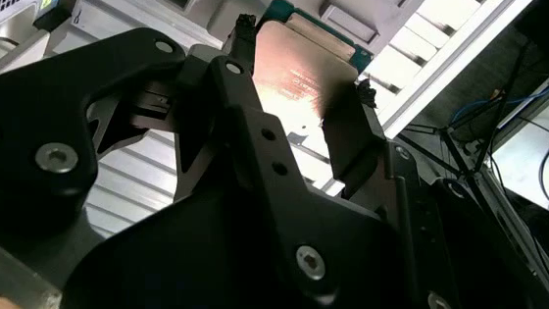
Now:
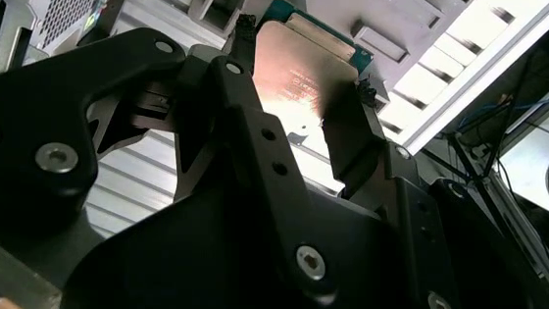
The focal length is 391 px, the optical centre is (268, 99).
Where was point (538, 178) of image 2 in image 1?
[531, 173]
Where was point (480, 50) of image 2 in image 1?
[453, 32]
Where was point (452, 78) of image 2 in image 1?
[425, 62]
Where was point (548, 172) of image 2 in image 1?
[541, 167]
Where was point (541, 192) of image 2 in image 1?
[535, 188]
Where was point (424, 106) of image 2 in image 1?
[399, 91]
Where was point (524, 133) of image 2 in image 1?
[516, 129]
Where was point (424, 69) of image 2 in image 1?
[396, 51]
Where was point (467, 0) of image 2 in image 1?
out of view
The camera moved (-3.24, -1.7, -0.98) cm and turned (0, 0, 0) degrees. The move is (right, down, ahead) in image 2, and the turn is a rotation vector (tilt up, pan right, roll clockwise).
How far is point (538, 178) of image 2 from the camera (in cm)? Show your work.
Match in image 1: (531, 173)
Lens distortion: small
With the camera's turn undone = (531, 173) rotated by (0, 0, 0) degrees = (531, 173)
Disparity in x = 531 − 538 = -7 px, too small to triangulate
Depth ≈ 141.6 cm
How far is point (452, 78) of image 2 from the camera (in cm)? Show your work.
Match in image 1: (425, 62)
Lens distortion: small
With the camera's turn undone = (425, 62) rotated by (0, 0, 0) degrees = (425, 62)
Disparity in x = 425 − 452 = -27 px
Pixels from centre = 425 − 268 = 157 px
Depth = (focal length × move right − pixels from centre × move ahead) / disparity = (391 × (-3.24) − 157 × (-0.98)) / (-27) = (-1266.84 − (-153.86)) / (-27) = -1112.98 / (-27) = 41.2 cm
